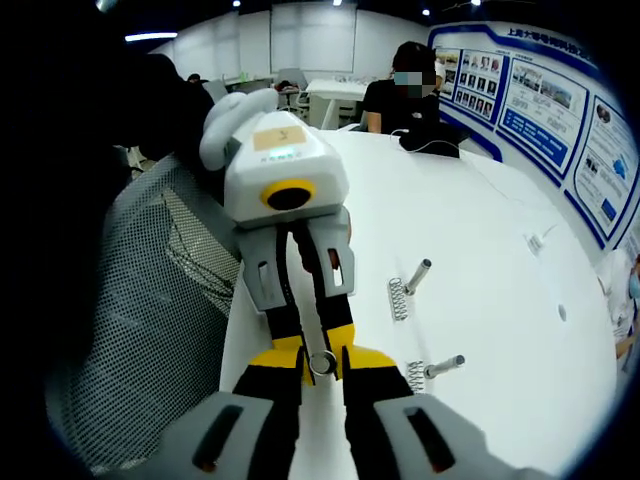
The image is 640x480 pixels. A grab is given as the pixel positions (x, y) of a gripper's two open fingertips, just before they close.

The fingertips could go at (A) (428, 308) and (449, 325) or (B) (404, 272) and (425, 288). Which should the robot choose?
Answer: B

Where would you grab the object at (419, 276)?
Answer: [[403, 265], [430, 292]]

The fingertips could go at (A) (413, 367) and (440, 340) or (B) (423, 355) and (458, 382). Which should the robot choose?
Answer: B

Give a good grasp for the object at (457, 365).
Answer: [[439, 354], [444, 381]]

